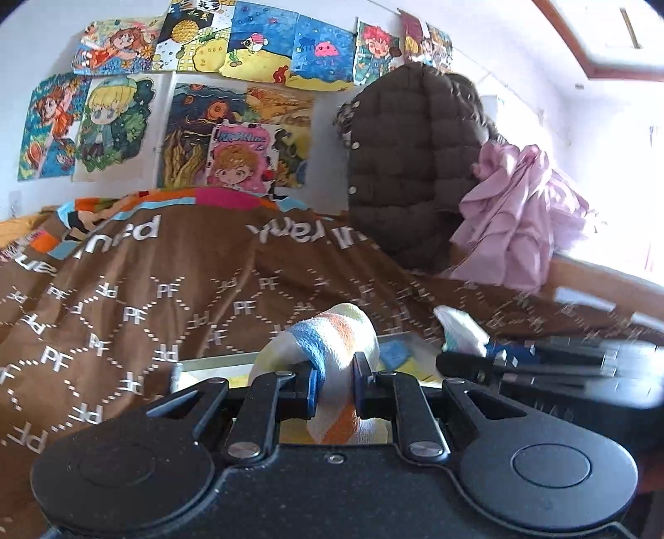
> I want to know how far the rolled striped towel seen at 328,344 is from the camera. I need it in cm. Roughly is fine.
13
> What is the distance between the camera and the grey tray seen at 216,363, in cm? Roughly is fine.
35
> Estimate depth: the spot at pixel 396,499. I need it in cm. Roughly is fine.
5
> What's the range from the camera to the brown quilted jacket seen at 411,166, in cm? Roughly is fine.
79
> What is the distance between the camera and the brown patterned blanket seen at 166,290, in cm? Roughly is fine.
42
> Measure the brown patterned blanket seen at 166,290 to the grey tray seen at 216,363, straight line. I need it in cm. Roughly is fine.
15
